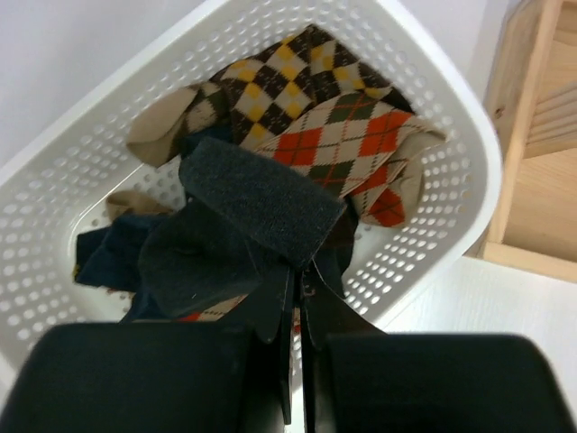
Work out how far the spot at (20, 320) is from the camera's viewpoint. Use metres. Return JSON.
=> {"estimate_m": 0.242}
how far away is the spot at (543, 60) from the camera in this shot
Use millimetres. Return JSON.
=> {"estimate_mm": 282}
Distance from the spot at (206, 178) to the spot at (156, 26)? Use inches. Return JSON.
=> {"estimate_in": 9.0}
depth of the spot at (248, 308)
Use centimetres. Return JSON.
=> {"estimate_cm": 8.9}
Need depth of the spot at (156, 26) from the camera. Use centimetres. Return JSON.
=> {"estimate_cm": 31.1}
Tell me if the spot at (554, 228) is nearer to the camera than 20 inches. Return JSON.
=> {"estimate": true}
